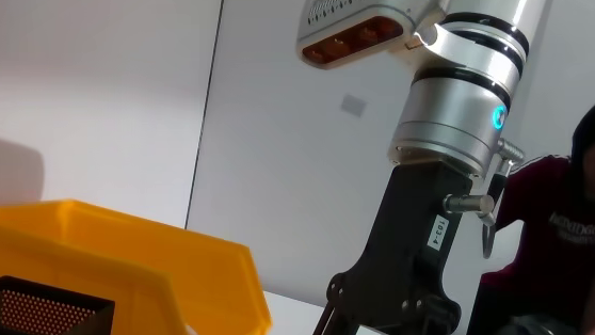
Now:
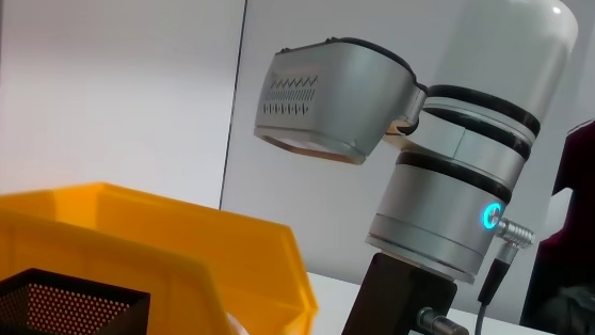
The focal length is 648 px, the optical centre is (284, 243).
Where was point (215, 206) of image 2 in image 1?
[180, 226]
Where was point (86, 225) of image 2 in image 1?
[56, 240]
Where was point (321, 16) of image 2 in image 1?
[286, 52]
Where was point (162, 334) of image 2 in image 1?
out of view
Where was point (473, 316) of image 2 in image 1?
out of view
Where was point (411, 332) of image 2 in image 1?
moved
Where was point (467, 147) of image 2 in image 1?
moved
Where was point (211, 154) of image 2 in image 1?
[178, 176]
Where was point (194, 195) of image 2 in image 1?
[160, 215]
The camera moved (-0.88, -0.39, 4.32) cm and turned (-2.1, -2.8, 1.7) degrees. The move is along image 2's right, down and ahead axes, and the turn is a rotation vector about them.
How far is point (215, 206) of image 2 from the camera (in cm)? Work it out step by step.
In image 1: (180, 226)
Lens distortion: small
Corrected for the turn = (180, 226) rotated by (2.1, 2.8, -1.7) degrees = (211, 205)
Disparity in x = 211 - 215 = -4 px, too small to triangulate
Depth ≈ 84.7 cm
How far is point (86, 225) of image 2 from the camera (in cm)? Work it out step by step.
In image 1: (56, 240)
Lens distortion: small
Corrected for the turn = (56, 240) rotated by (2.1, 2.8, -1.7) degrees = (91, 223)
Disparity in x = 91 - 86 = 5 px, too small to triangulate
Depth ≈ 54.9 cm
